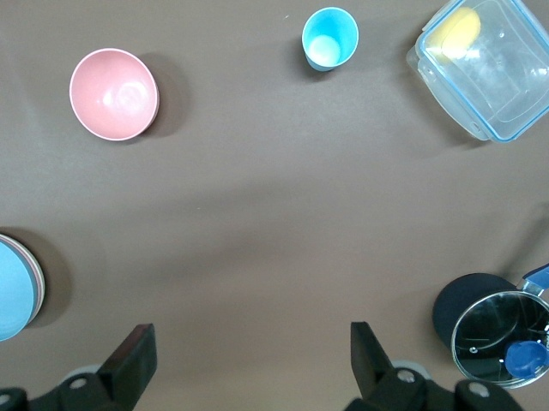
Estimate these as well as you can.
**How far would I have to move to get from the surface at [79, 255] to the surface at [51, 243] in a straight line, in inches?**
2

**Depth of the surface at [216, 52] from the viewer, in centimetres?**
54

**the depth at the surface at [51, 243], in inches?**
24

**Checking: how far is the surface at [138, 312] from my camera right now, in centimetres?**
63

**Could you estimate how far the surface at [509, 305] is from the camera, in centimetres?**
54

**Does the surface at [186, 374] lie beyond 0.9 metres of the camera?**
No.

